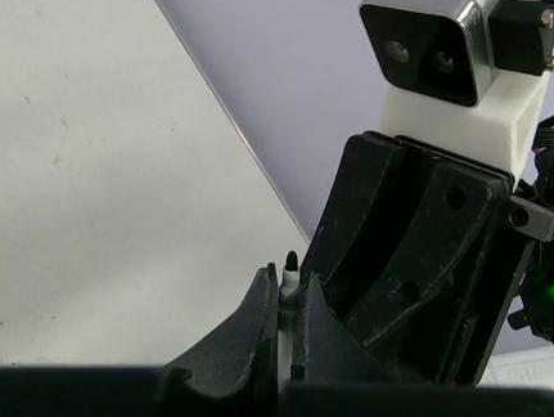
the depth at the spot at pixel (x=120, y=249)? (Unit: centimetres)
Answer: 49.8 centimeters
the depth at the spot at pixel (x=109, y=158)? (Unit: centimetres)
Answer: 53.9 centimeters
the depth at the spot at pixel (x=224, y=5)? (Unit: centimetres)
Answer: 75.8 centimeters
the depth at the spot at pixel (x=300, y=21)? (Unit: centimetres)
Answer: 71.7 centimeters
